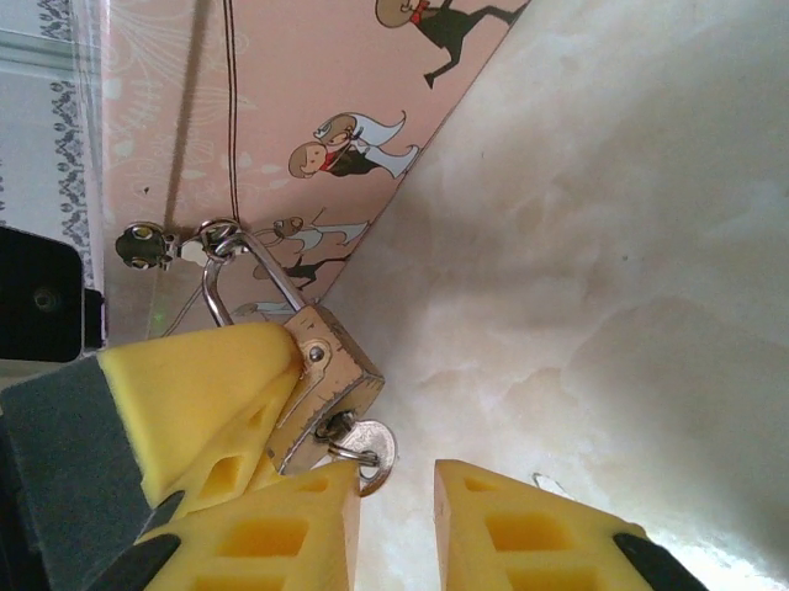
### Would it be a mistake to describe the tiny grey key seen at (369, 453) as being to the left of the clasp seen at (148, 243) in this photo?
yes

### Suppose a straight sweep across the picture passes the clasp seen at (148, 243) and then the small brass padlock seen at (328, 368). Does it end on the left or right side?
right

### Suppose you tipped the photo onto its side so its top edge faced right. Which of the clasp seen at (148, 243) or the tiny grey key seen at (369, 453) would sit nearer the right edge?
the clasp

